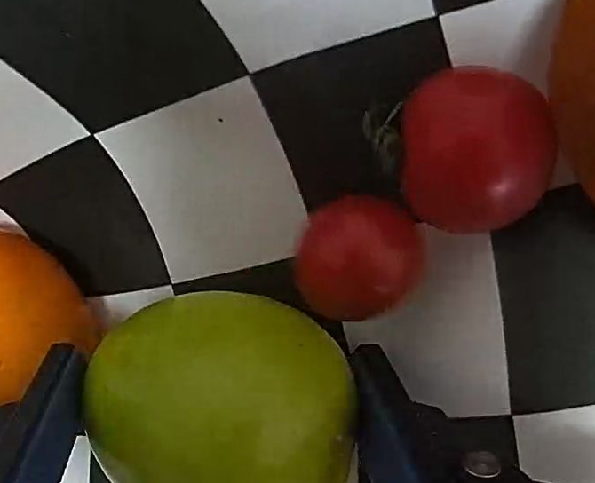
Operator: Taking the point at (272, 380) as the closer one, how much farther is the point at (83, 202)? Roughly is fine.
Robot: 23 mm
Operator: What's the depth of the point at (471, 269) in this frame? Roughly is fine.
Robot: 108 mm
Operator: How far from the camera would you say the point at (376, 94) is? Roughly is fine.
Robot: 97 mm
